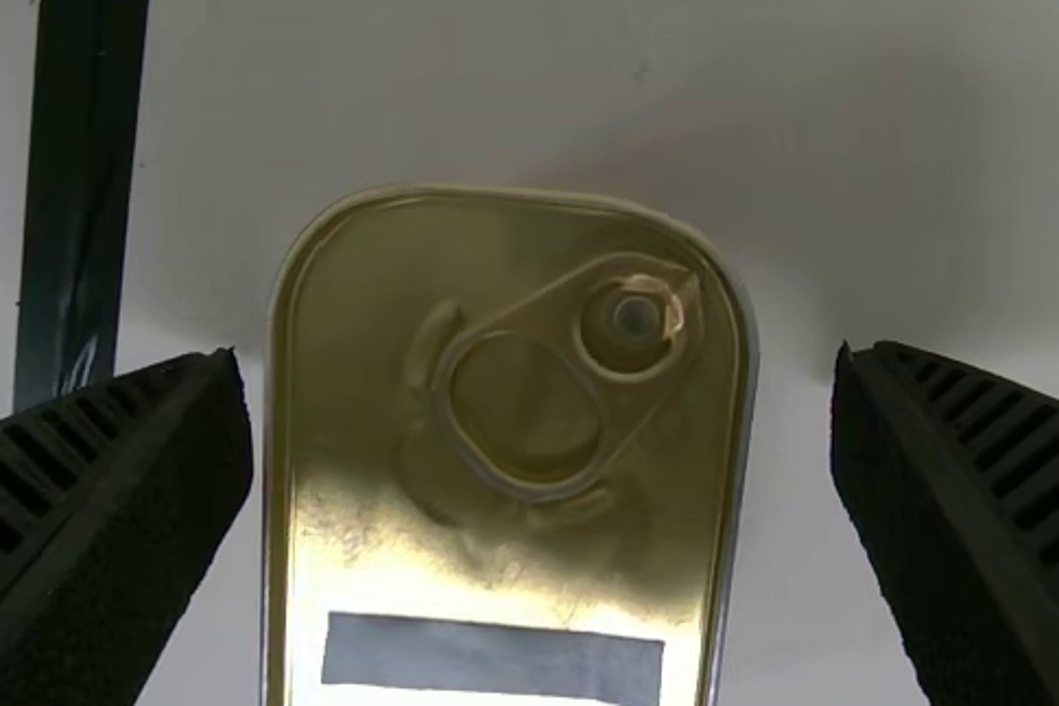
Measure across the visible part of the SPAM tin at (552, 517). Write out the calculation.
True size ≈ 5.9 cm
Edges: (264, 513), (736, 520)
Apparent size = √((736 − 264)² + (520 − 513)²) = 472 px
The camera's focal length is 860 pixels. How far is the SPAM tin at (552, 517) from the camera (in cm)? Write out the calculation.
Depth = focal length × true size / apparent size = 860 × 5.9 / 472 = 10.8 cm
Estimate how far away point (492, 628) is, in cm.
10.8
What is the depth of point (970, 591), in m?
0.07
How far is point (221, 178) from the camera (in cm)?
14.6
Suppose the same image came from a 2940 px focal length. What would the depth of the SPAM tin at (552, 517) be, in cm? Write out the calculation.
Depth = focal length × true size / apparent size = 2940 × 5.9 / 472 = 36.8 cm
